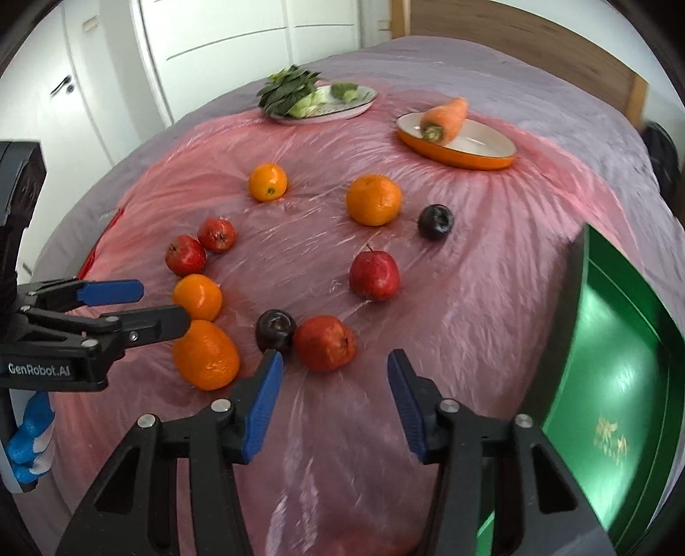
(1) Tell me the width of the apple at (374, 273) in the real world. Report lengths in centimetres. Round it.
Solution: Probably around 3 centimetres.
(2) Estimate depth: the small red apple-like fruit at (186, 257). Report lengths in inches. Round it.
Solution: It's 7 inches away.
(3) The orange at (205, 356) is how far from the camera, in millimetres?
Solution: Close to 136 millimetres.
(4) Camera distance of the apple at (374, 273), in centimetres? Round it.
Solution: Around 15 centimetres.
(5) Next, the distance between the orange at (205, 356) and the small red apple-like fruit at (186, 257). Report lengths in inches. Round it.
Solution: approx 4 inches
